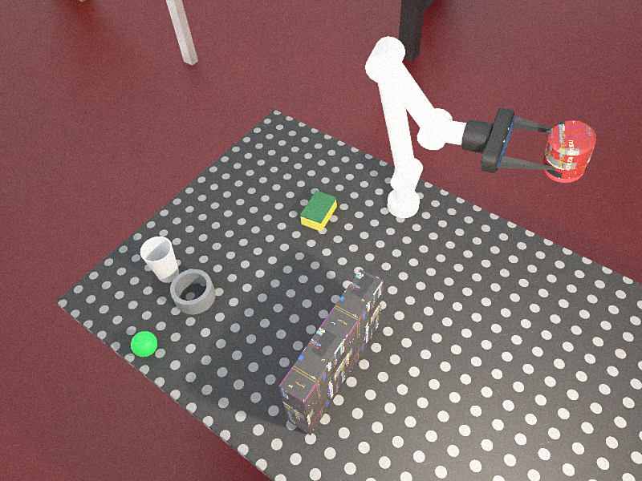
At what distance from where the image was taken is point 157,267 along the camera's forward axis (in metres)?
1.261

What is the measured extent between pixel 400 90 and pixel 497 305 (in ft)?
1.789

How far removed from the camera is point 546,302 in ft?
4.114

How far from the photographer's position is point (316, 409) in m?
1.044

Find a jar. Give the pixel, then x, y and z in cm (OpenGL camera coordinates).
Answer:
[569, 150], at (48.5, 17.6, -104.6)

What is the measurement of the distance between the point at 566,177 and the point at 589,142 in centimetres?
9.1

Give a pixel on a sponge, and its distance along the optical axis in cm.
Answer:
(318, 211), 139.4 cm

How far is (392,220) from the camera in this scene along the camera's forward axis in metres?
1.417

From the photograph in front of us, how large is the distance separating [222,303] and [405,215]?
52.1 centimetres

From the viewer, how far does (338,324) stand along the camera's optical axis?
40.25 inches

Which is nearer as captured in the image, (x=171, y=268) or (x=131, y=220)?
(x=171, y=268)

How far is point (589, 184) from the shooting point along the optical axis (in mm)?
2489

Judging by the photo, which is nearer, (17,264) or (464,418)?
(464,418)

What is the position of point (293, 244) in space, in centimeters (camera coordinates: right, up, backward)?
(-7.2, -1.1, -138.4)

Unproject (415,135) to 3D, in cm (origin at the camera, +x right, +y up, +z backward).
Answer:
(48.0, 53.4, -273.0)

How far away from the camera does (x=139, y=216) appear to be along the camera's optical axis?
249.7cm

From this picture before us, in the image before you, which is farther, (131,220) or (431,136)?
(131,220)

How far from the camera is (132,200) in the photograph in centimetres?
255.8

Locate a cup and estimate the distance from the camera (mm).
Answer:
(156,252), 1314 mm

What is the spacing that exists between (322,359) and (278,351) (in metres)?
0.252
